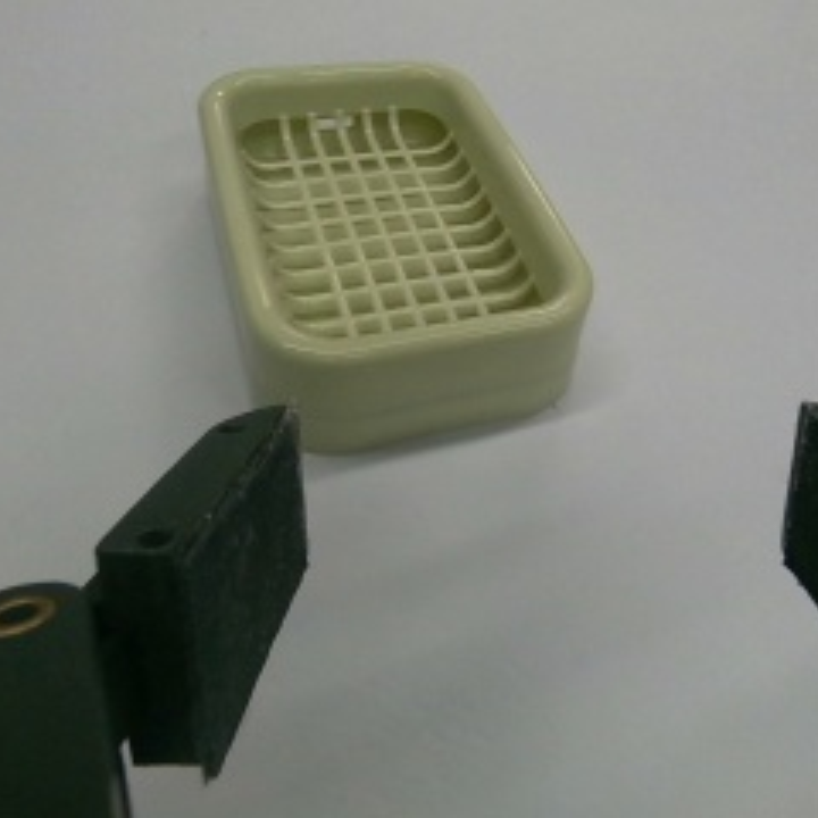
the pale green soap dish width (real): 3.3 in.
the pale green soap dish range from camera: 8.0 in.
